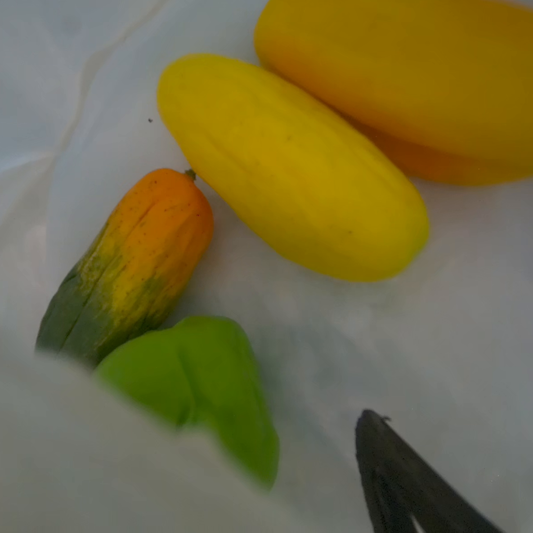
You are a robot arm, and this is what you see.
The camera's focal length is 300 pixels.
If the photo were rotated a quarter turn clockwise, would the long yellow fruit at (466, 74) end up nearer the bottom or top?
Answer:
bottom
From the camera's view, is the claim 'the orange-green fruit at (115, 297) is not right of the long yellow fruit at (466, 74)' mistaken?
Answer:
no
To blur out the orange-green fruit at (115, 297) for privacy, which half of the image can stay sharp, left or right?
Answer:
right
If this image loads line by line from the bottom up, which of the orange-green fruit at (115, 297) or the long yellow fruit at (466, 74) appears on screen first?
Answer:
the orange-green fruit
